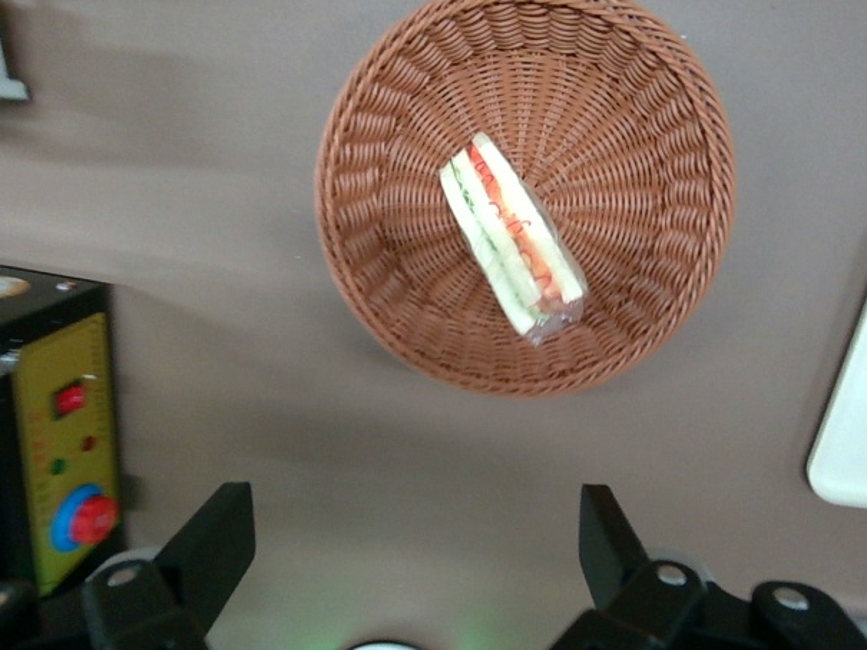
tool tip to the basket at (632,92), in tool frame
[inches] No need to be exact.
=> Estimate: 5 inches right, 7 inches up and 10 inches forward.
